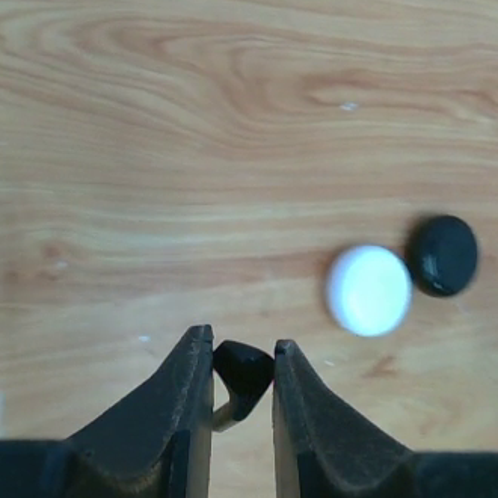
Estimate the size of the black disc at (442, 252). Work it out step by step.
Actual size ≈ 4.6 cm
Edges: (442, 216), (442, 296)
Apparent size = 296 - 216 = 80 px
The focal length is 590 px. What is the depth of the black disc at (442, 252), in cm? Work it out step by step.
Depth = focal length × actual size / apparent size = 590 × 4.6 / 80 = 33.9 cm
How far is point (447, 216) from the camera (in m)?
0.341
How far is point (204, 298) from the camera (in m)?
0.290
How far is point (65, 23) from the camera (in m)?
0.257
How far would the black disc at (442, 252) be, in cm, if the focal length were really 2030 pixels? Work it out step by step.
Depth = focal length × actual size / apparent size = 2030 × 4.6 / 80 = 116.7 cm
